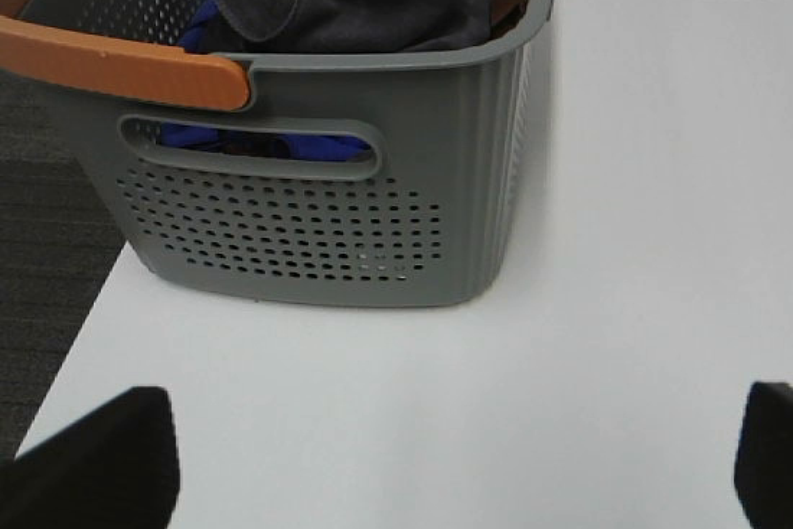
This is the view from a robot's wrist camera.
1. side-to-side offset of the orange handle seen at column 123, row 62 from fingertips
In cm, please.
13.3 centimetres to the left
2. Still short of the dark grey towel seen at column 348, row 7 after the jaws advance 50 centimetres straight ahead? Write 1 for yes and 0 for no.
0
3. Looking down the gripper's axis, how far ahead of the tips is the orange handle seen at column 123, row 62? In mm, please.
199 millimetres
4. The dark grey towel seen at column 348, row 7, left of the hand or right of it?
left
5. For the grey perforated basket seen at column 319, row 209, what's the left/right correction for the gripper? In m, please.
0.068 metres to the left
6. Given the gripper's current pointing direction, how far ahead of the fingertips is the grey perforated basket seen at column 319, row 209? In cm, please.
24.6 centimetres
